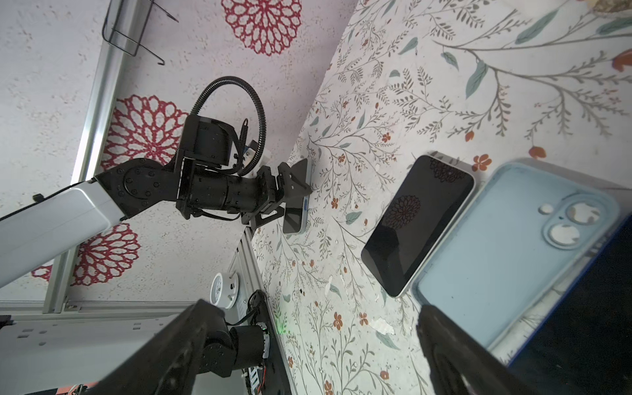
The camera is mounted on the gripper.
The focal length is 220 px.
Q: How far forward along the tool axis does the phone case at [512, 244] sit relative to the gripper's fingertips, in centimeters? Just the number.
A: 8.5
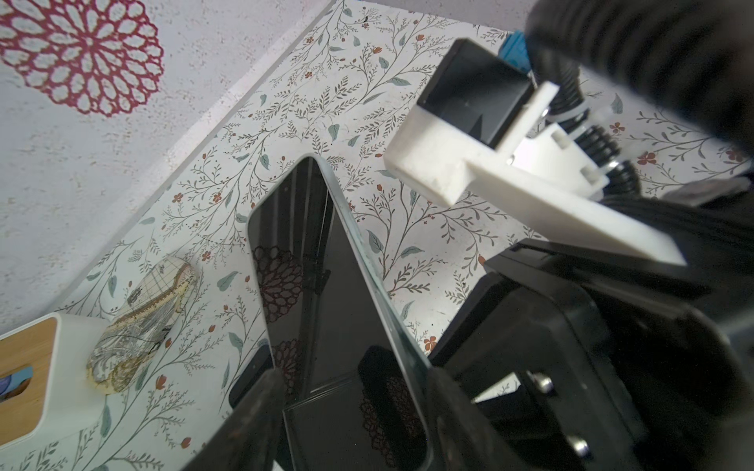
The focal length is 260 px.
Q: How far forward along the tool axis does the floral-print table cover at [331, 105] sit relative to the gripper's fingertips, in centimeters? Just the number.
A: 40.9
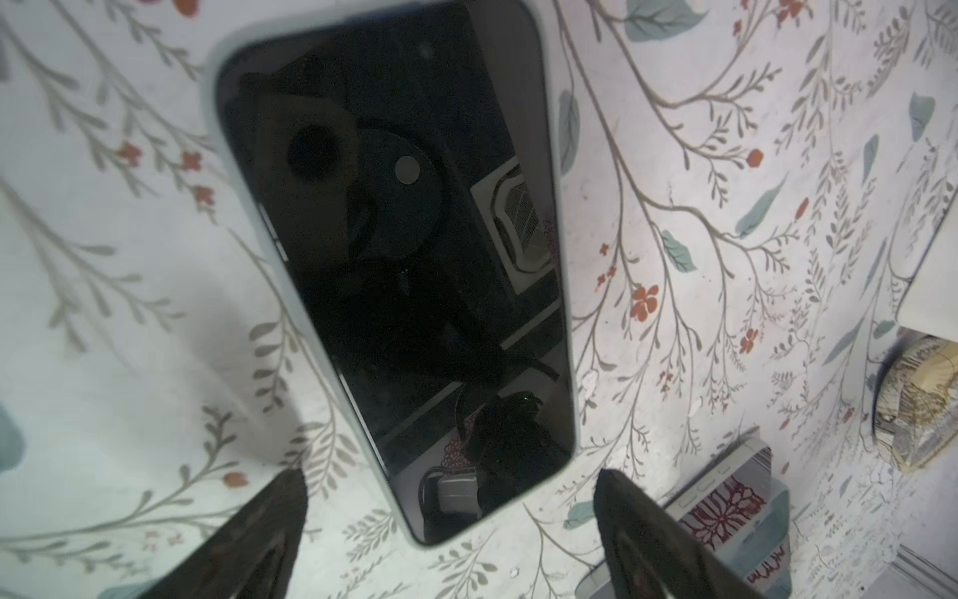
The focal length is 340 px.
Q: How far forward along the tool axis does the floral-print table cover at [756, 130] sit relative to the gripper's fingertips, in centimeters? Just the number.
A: 7.2
